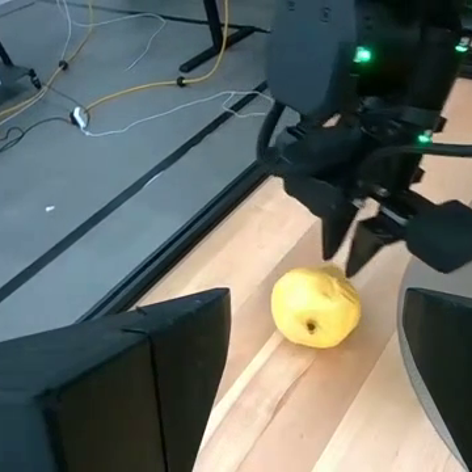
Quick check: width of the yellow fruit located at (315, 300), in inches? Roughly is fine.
The yellow fruit located at (315, 300): about 3 in.
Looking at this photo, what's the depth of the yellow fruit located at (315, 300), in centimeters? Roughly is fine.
That's 39 cm.
